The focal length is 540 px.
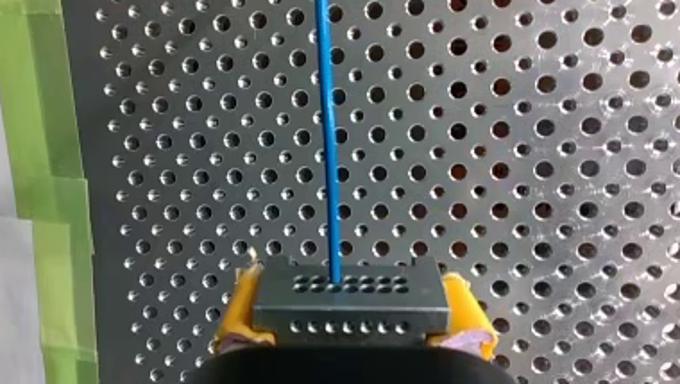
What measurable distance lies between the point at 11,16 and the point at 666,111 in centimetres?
34.9

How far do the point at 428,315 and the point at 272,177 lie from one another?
0.204m

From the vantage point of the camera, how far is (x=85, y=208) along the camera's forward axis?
1.053 feet

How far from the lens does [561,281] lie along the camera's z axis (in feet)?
0.877

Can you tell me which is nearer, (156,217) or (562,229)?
(562,229)

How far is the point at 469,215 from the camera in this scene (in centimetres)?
27.2

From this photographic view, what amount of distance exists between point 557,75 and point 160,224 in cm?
22.5

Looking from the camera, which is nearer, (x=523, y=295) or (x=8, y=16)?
(x=523, y=295)

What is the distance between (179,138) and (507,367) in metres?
0.216

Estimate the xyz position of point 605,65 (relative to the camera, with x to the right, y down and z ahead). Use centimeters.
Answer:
(12.2, -5.8, 25.0)

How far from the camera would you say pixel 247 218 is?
0.299m

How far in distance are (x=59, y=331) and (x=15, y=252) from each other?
5.6 centimetres

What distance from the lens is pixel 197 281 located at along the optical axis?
1.022ft

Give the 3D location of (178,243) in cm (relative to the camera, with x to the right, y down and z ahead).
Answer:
(-9.4, 3.0, 31.5)

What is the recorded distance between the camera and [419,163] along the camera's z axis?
0.900 feet

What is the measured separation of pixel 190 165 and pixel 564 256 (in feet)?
0.666

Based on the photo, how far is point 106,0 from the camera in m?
0.299

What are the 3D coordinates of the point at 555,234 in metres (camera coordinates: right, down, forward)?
(0.106, 0.021, 0.265)

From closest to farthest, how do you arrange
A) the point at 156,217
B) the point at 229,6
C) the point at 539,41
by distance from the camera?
the point at 539,41, the point at 229,6, the point at 156,217

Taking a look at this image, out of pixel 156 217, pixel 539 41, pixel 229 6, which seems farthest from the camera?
pixel 156 217

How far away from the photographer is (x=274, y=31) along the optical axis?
0.281 meters

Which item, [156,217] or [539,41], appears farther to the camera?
[156,217]

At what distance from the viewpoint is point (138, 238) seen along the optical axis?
0.316 m
